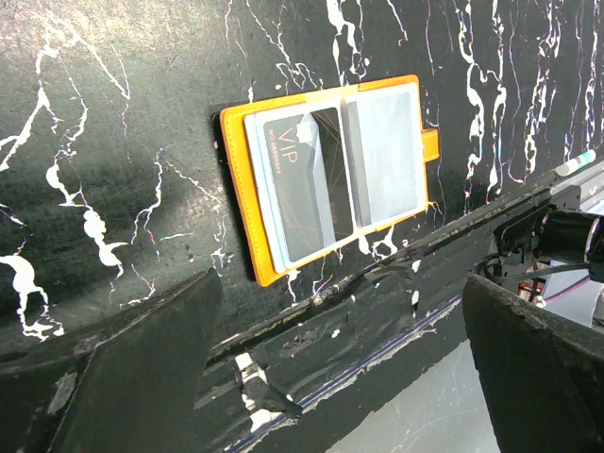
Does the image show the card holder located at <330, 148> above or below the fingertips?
above
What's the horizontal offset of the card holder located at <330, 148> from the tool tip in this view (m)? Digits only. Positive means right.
-0.006
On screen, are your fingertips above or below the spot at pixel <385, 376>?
above
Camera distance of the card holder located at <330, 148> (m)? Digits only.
0.253
